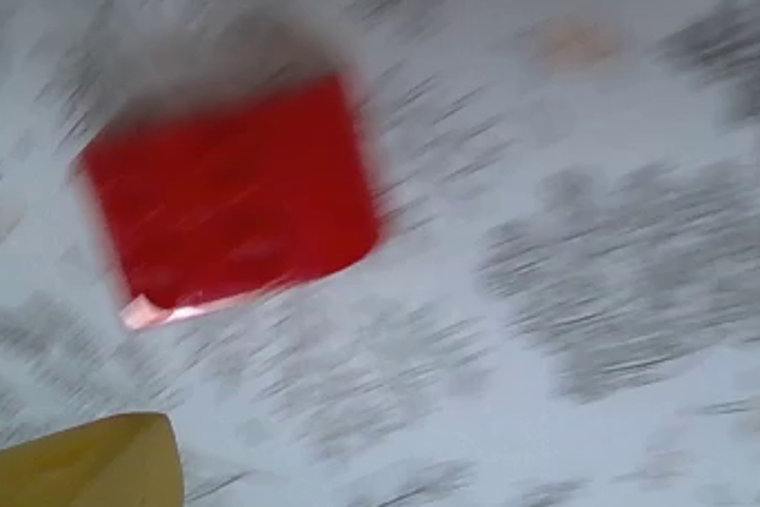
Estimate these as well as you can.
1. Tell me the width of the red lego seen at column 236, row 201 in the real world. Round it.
I'd put it at 4 cm.
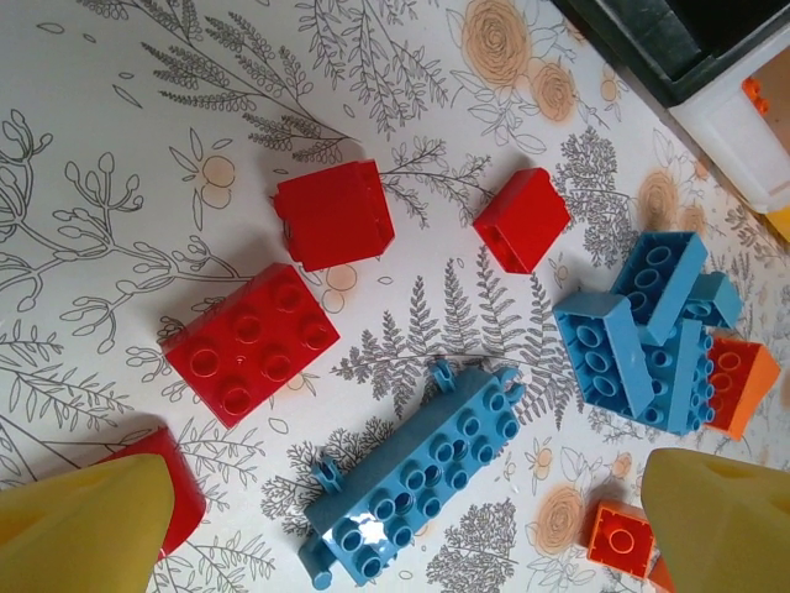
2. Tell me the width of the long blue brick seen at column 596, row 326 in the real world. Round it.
I'd put it at 4 cm.
